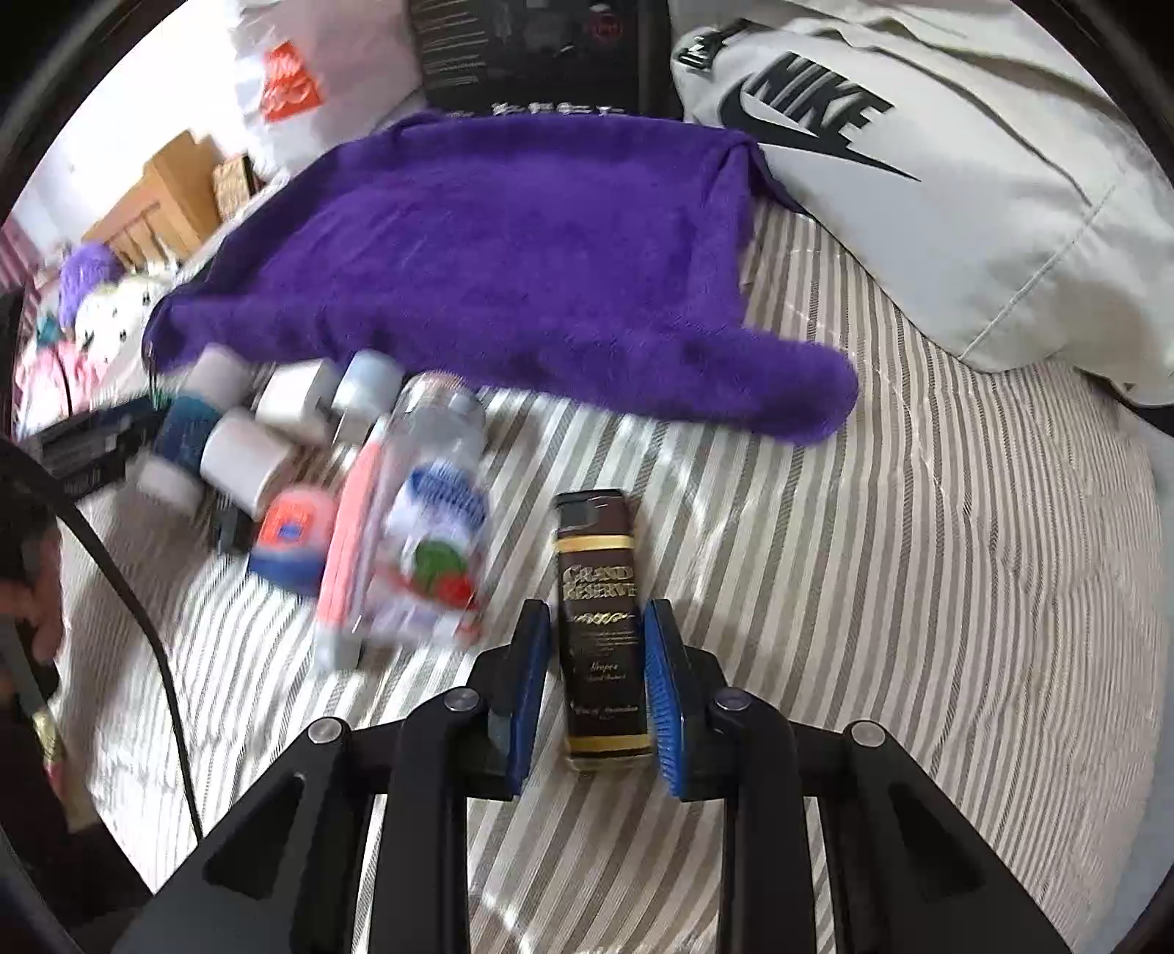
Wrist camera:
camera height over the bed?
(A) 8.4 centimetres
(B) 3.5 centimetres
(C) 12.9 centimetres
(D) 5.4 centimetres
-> (C)
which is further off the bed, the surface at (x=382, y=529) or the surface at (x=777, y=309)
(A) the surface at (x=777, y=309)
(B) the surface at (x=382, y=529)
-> (B)
